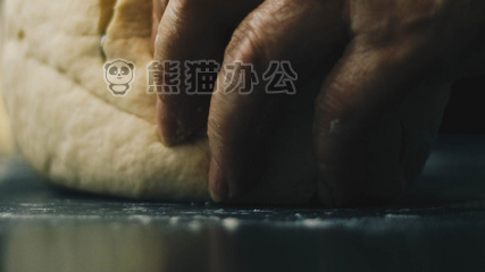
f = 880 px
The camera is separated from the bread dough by 14.0 inches.
